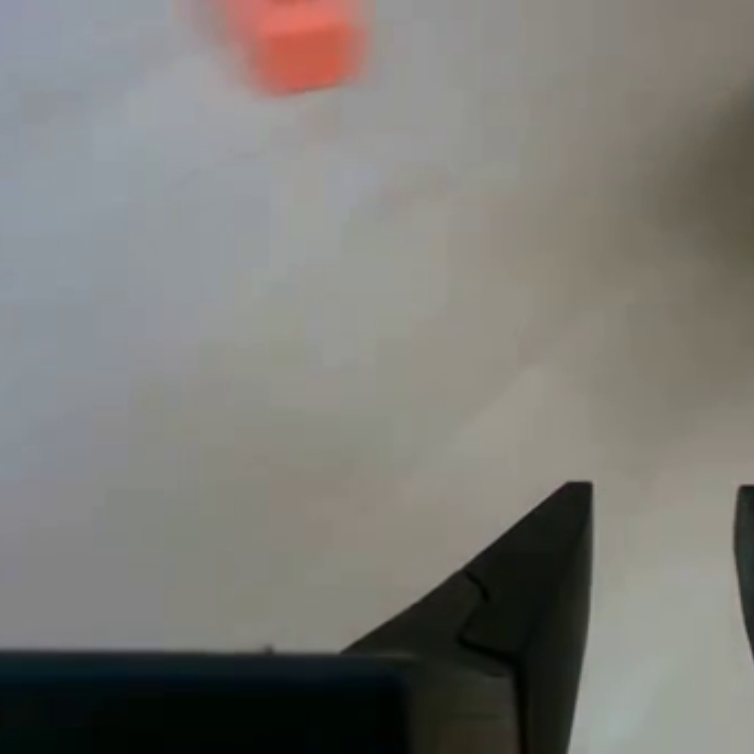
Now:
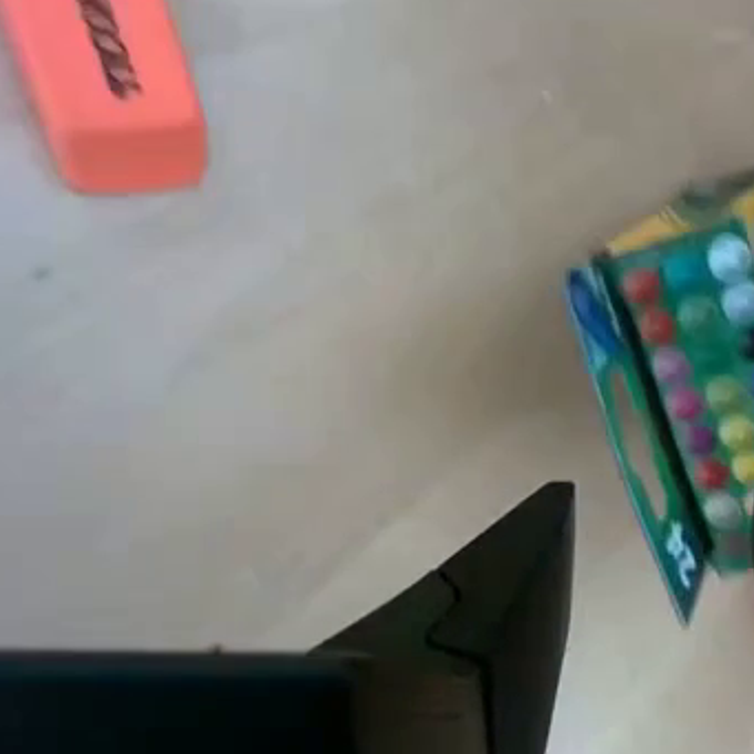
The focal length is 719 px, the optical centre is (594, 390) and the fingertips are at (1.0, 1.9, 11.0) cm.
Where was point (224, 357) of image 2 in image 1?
[381, 223]
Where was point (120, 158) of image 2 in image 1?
[291, 55]
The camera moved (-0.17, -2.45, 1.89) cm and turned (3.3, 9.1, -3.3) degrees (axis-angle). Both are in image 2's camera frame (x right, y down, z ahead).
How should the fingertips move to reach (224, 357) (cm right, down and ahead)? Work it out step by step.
Match in image 1: (381, 223)
Lens distortion: small
With the camera's turn undone = (381, 223) rotated by (-3.3, -9.1, 3.3) degrees = (263, 241)
Shift in y = 241 - 357 = -116 px
Pixels from centre = 241 - 390 = -149 px
Depth = (focal length * move down - pixels from centre * move ahead) / shift = (719 * (-2.45) - (-149) * 1.89) / (-116) = (-1761.55 - (-281.61)) / (-116) = -1479.94 / (-116) = 12.8 cm
Right of the camera = (x - centre x) * depth / focal length = (224 - 594) * 12.8 / 719 = -6.6 cm
Down from the camera = (y - centre y) * depth / focal length = (357 - 390) * 12.8 / 719 = -0.6 cm
Offset = (right, down, depth) - fingertips = (-6.6, -0.6, 12.8) - (1.0, 1.9, 11.0) = (-7.6, -2.5, 1.8) cm
Would closing now pinch that exact spot? no
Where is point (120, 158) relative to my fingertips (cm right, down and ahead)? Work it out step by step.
Match in image 1: (291, 55)
Lens distortion: small
With the camera's turn undone = (291, 55) rotated by (-3.3, -9.1, 3.3) degrees = (177, 58)
Shift in y = 58 - 158 = -100 px
Pixels from centre = 58 - 390 = -332 px
Depth = (focal length * move down - pixels from centre * move ahead) / shift = (719 * (-2.45) - (-332) * 1.89) / (-100) = (-1761.55 - (-627.48)) / (-100) = -1134.07 / (-100) = 11.3 cm
Right of the camera ~ -7.6 cm
Down from the camera ~ -3.7 cm
Offset = (right, down, depth) - fingertips = (-7.6, -3.7, 11.3) - (1.0, 1.9, 11.0) = (-8.6, -5.6, 0.3) cm
Would closing now pinch that exact spot? no
